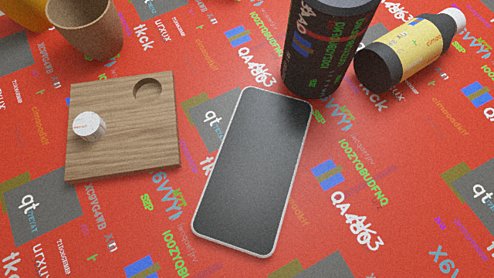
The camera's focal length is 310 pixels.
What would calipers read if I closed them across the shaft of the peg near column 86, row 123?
0.025 m
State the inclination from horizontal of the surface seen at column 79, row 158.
0°
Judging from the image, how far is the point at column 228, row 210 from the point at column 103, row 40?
0.209 m
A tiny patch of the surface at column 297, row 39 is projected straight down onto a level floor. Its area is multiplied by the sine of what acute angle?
0°
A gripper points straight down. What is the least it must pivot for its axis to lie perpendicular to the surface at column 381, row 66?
90°
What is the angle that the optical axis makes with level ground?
67°
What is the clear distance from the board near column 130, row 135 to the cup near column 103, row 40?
0.028 m
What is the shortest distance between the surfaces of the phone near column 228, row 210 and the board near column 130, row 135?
0.029 m
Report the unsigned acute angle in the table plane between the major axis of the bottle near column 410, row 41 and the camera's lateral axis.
33°
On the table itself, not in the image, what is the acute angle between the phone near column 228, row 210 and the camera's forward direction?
19°
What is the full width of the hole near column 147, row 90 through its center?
0.030 m
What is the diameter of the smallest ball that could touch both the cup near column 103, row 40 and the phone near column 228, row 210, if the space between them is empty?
0.142 m
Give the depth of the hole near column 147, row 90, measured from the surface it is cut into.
0.010 m
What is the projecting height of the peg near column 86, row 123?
0.014 m
